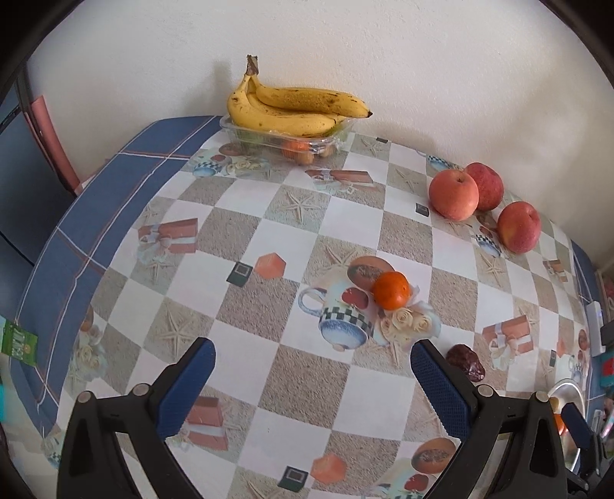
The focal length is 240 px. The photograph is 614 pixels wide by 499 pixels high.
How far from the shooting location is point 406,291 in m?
0.202

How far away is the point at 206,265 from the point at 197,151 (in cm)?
24.1

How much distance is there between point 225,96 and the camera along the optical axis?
369 millimetres

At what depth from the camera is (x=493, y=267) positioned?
0.246 m

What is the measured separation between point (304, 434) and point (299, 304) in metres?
0.120

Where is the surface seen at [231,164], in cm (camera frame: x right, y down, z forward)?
(-11.9, -15.9, 31.7)

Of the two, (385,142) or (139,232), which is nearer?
(139,232)

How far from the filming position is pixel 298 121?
270mm

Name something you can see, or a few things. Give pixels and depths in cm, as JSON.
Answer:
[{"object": "small orange", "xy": [392, 290], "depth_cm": 20.0}, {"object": "dark red date", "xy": [465, 362], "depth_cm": 16.8}]

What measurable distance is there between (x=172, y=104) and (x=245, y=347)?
577 mm

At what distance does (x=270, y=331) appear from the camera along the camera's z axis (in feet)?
0.683

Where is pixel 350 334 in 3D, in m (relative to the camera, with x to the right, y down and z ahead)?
(0.036, 0.059, 0.209)

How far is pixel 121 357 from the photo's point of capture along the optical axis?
17.8 cm

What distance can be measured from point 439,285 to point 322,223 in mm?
151

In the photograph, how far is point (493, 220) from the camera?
29.9 centimetres

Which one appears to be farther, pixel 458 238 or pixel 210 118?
pixel 210 118

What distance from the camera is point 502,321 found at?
21.1cm

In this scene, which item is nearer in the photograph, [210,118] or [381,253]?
[381,253]
